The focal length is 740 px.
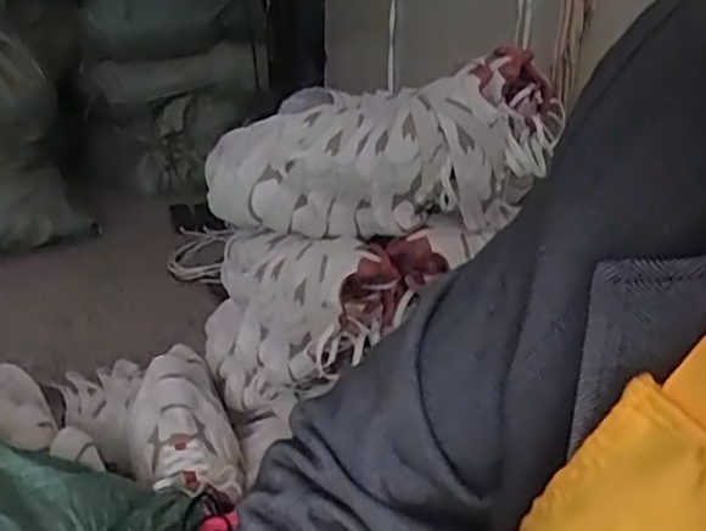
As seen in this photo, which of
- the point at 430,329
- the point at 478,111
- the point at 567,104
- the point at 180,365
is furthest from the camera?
the point at 180,365

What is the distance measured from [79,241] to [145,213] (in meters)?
0.112

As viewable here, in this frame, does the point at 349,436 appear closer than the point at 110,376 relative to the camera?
Yes

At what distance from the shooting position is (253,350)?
0.898 meters

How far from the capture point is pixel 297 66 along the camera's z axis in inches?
41.01

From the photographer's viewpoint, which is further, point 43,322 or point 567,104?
point 43,322

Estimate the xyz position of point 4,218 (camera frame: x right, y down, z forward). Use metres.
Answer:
(-0.498, -0.067, 1.062)

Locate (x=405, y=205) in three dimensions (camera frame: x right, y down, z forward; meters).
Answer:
(0.056, -0.064, 0.790)

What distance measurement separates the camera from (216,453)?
2.997ft

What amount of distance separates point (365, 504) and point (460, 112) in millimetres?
492

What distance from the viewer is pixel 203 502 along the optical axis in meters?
0.884

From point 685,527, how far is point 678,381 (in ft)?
0.130

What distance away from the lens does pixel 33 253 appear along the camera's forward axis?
3.840 feet

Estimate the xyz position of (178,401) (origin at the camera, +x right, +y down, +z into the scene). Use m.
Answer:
(-0.213, 0.166, 0.908)

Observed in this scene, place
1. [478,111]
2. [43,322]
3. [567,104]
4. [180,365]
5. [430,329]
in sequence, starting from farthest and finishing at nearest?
[43,322] → [180,365] → [567,104] → [478,111] → [430,329]

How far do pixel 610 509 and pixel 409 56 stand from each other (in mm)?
1036

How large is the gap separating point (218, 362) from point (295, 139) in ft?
1.227

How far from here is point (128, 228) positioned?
1.229 metres

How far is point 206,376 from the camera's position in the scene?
3.184 feet

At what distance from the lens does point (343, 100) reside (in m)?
0.820

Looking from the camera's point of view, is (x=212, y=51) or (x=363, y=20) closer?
(x=212, y=51)

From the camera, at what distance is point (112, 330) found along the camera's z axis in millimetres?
1163

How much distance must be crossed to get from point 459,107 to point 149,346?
71.8cm
